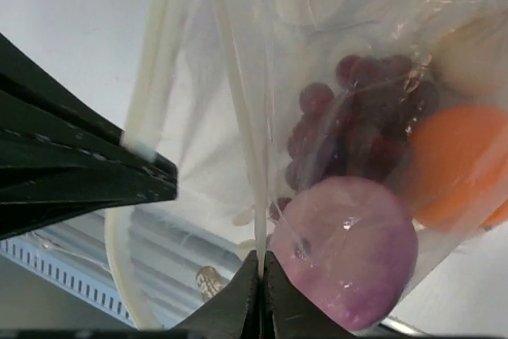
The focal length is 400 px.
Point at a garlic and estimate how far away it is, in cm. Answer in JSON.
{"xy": [471, 56], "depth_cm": 24.3}
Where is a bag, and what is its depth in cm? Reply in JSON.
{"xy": [403, 117], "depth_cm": 25.8}
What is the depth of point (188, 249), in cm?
38.5
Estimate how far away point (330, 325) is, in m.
0.082
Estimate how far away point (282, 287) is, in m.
0.108
